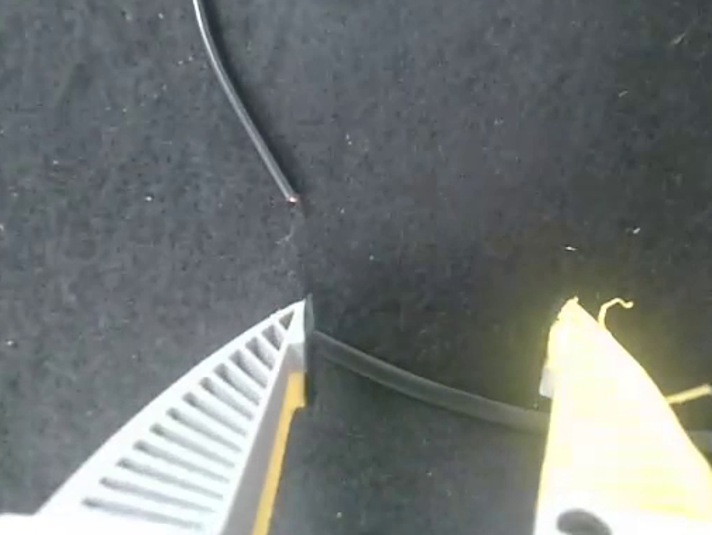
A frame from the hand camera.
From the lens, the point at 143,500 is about 8.3 cm away.
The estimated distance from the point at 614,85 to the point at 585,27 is 1.4 cm.
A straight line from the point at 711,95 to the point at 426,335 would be 8.1 cm long.
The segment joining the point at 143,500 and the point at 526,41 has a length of 11.5 cm.
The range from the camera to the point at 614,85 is 13.7 cm.
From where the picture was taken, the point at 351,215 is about 14.0 cm away.
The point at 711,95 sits 13.6 cm from the camera.
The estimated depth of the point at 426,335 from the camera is 14.1 cm.
